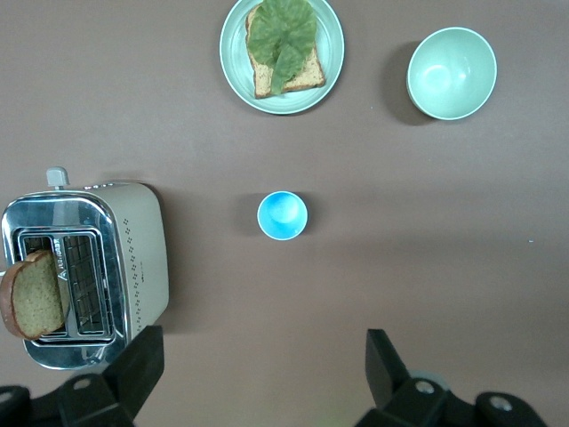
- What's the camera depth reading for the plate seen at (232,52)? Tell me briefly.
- Roughly 0.560 meters.
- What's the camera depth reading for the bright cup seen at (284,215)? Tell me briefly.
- Roughly 0.606 meters.
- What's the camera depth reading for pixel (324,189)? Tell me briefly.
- Roughly 0.608 meters.
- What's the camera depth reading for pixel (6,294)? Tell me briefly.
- Roughly 0.392 meters.
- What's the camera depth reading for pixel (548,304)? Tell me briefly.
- Roughly 0.636 meters.
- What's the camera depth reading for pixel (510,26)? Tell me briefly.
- Roughly 0.557 meters.
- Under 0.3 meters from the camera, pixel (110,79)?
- No.
